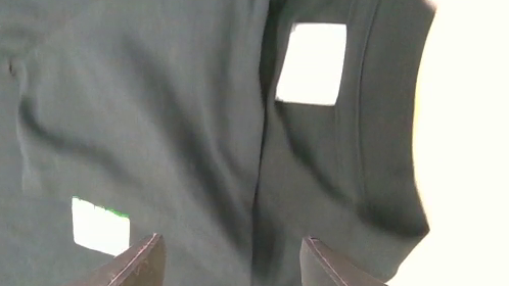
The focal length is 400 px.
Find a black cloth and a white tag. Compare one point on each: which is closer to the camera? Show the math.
Black cloth: pixel (107, 79), depth: about 23.8 cm
White tag: pixel (312, 69), depth: about 18.7 cm
Comparison: 18.7 < 23.8
Closer to the camera: white tag
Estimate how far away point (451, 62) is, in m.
0.163
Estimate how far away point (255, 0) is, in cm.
19.0
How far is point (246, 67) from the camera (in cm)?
20.0
